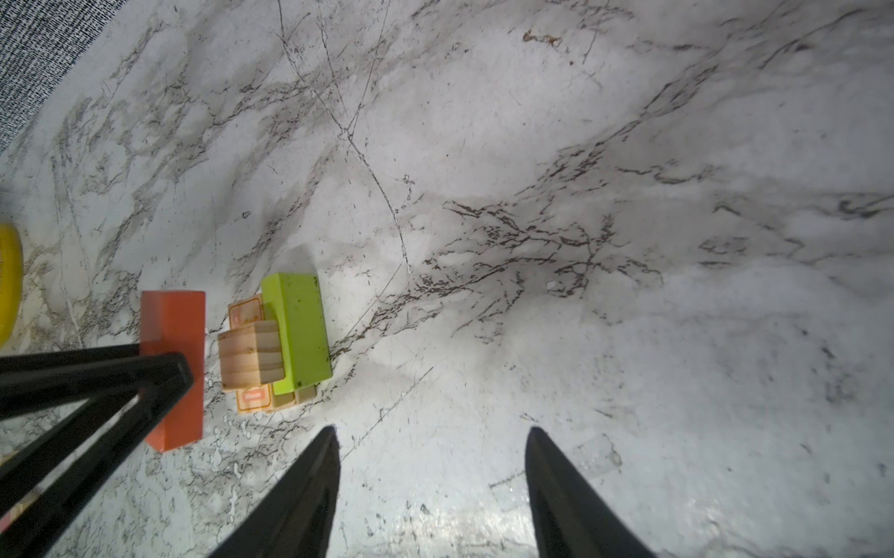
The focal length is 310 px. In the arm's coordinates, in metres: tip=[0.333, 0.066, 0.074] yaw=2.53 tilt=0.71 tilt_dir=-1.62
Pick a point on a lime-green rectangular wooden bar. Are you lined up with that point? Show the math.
Lime-green rectangular wooden bar: at (299, 331)
Going straight down, the gripper lands at: (483, 395)
Offset right in the image ≈ -0.098 m
Offset up in the image ≈ 0.027 m
Image right, in the arm's axes = (cos(yaw), sin(yaw)) = (cos(2.53), sin(2.53)) = (-0.819, 0.574)
Image up, in the arm's axes = (-sin(yaw), cos(yaw)) = (-0.574, -0.819)
Move = offset right × image right + offset up × image up = -0.098 × (-0.819, 0.574) + 0.027 × (-0.574, -0.819) = (0.065, -0.078) m
Target = tip + move = (0.333, 0.066) + (0.065, -0.078) = (0.398, -0.012) m
Distance to move = √(0.065² + (-0.078)²) = 0.102 m
Lined up (within 0.02 m)? 0.102 ≥ 0.02, so no
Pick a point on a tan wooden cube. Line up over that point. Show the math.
Tan wooden cube: at (252, 354)
Going straight down, the gripper lands at: (483, 395)
Offset right in the image ≈ -0.103 m
Offset up in the image ≈ 0.018 m
Image right, in the arm's axes = (cos(yaw), sin(yaw)) = (cos(2.53), sin(2.53)) = (-0.819, 0.574)
Image up, in the arm's axes = (-sin(yaw), cos(yaw)) = (-0.574, -0.819)
Move = offset right × image right + offset up × image up = -0.103 × (-0.819, 0.574) + 0.018 × (-0.574, -0.819) = (0.074, -0.074) m
Target = tip + move = (0.333, 0.066) + (0.074, -0.074) = (0.407, -0.008) m
Distance to move = √(0.074² + (-0.074)²) = 0.105 m
Lined up already (within 0.02 m)? 0.105 ≥ 0.02, so no
